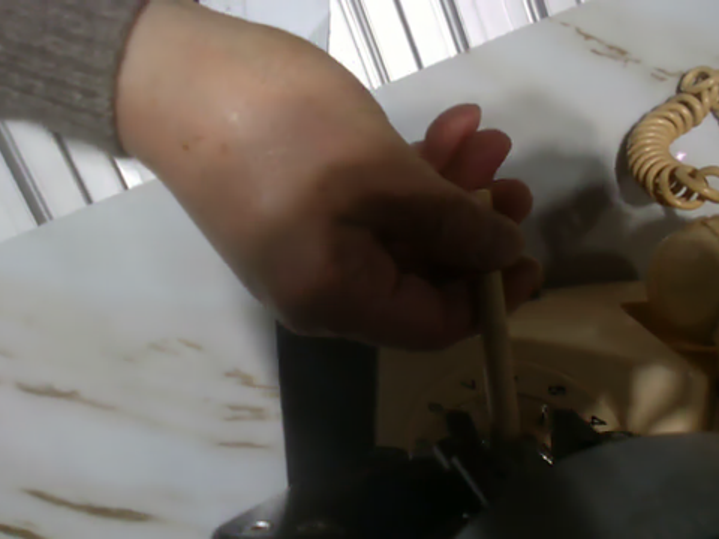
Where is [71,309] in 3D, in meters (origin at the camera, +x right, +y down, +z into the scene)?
(-0.149, 0.021, 0.361)

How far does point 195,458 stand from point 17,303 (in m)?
0.123

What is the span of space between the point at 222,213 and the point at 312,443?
0.221 metres

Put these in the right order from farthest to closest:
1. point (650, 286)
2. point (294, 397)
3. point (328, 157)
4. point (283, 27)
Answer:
1. point (294, 397)
2. point (283, 27)
3. point (650, 286)
4. point (328, 157)

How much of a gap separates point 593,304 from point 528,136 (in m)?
0.097

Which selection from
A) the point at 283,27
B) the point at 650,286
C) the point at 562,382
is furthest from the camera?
the point at 283,27

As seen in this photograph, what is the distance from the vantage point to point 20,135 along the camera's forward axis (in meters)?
0.348

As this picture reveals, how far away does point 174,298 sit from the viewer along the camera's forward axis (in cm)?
36.4

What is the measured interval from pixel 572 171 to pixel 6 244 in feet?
0.978

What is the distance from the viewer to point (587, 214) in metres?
0.371

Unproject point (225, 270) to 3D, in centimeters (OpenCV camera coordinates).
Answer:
(-7.1, 0.0, 36.3)

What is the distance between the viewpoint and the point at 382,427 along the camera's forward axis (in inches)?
13.44

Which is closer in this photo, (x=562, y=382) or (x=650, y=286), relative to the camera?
(x=562, y=382)

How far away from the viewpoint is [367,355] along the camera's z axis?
363 millimetres

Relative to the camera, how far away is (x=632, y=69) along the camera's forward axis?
361 millimetres

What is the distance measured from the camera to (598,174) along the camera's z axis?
0.368 meters

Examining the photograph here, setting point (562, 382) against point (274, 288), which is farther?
point (562, 382)

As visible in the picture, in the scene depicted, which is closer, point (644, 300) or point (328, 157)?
point (328, 157)

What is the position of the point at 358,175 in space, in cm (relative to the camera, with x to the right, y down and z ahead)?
(0.0, -2.4, 17.2)

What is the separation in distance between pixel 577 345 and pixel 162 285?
0.212 meters

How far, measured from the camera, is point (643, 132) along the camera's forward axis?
35.0cm

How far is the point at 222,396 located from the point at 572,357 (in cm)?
18.9

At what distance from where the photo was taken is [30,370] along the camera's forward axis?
0.365 metres
